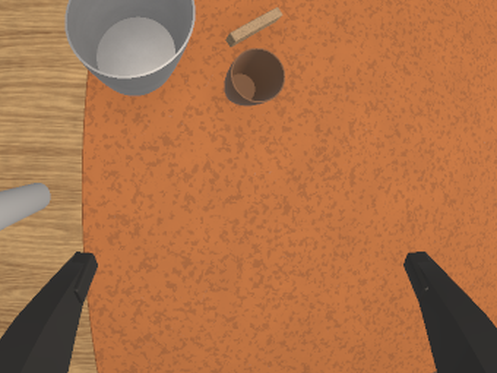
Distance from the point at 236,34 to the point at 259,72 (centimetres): 5 centimetres
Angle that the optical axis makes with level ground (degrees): 75 degrees
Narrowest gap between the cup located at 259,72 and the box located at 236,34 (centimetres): 3 centimetres
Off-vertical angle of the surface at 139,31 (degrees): 90 degrees
